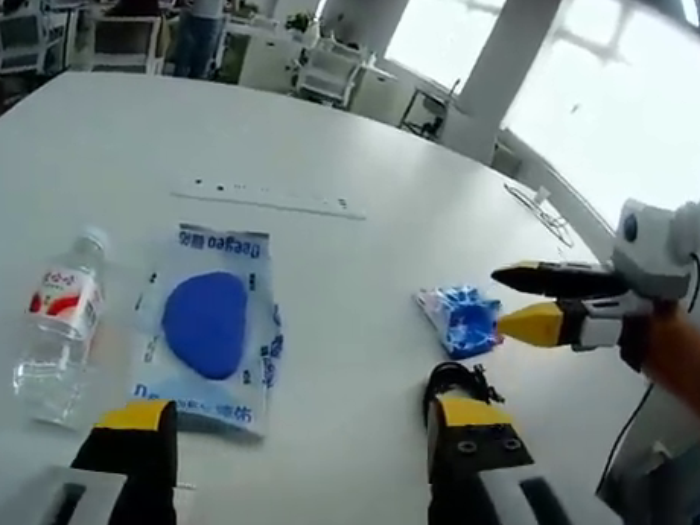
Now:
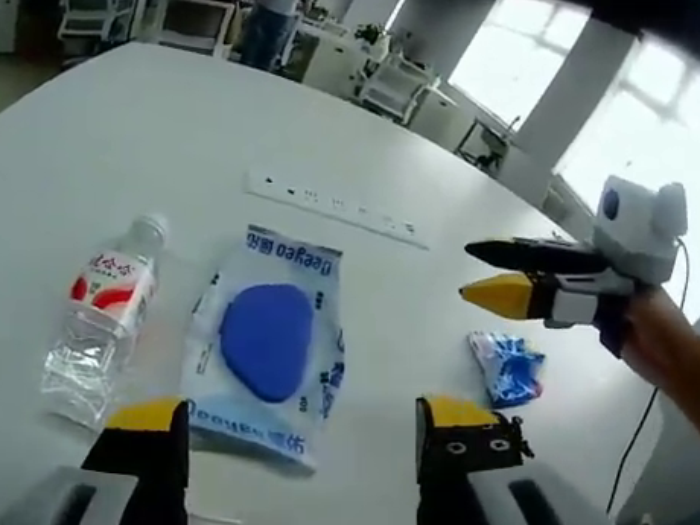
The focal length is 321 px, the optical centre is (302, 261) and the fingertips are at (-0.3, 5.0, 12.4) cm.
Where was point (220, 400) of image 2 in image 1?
[169, 383]
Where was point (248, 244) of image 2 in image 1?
[181, 241]
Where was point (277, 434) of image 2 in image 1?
[225, 407]
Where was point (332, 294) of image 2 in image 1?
[264, 274]
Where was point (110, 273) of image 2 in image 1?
[57, 285]
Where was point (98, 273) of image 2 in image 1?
[48, 287]
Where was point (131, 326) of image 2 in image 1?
[83, 328]
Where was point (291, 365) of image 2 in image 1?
[231, 344]
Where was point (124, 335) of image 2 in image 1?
[77, 337]
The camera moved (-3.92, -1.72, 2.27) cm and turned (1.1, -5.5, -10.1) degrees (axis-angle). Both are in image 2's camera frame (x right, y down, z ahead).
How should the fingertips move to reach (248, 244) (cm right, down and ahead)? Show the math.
Match in image 1: (181, 241)
Lens distortion: too large to triangulate
Estimated depth: about 31.5 cm
Right of the camera = (x - centre x) * depth / focal length = (248 - 302) * 31.5 / 321 = -5.3 cm
Down from the camera = (y - centre y) * depth / focal length = (244 - 261) * 31.5 / 321 = -1.7 cm
Offset = (right, down, depth) - fingertips = (-5.3, -1.7, 31.5) - (-0.3, 5.0, 12.4) = (-5.0, -6.7, 19.1) cm
Between the fingers? no
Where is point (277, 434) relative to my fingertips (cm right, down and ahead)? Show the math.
Match in image 1: (225, 407)
Lens distortion: too large to triangulate
Estimated depth: about 20.3 cm
Right of the camera: about -1.8 cm
Down from the camera: about 12.3 cm
Offset = (right, down, depth) - fingertips = (-1.8, 12.3, 20.3) - (-0.3, 5.0, 12.4) = (-1.5, 7.3, 7.9) cm
Between the fingers? no
